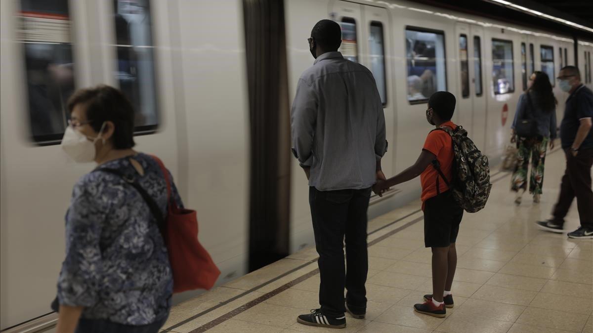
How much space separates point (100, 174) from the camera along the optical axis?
2.09 metres

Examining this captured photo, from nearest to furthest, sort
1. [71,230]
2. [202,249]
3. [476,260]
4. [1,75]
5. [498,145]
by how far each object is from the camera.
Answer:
[71,230] < [202,249] < [1,75] < [476,260] < [498,145]

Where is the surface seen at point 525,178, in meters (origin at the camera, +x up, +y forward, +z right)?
(-0.15, 8.29, 2.86)

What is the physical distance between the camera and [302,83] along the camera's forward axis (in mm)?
3883

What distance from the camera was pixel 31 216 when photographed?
3373mm

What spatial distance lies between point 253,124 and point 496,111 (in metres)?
7.39

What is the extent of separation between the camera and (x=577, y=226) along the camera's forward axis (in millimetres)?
7109

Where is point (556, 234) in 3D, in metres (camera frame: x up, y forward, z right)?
(-0.69, 6.71, 2.63)

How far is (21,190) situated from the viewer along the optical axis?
10.9ft

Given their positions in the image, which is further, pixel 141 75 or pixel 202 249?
pixel 141 75

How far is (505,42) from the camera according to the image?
1204 cm

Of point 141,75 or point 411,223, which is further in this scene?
point 411,223

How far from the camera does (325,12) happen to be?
6.14 metres

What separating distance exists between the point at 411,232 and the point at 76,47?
424 cm

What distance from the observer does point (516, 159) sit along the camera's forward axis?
825 centimetres

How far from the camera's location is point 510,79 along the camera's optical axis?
488 inches

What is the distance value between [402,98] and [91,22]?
15.8 feet

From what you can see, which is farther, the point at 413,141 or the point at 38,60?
the point at 413,141

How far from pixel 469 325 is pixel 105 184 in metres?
2.86

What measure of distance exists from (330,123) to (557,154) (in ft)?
37.0

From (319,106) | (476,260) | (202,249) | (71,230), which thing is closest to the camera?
(71,230)

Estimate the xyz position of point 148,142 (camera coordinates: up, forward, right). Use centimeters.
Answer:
(15, 408, -91)

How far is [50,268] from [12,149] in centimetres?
67
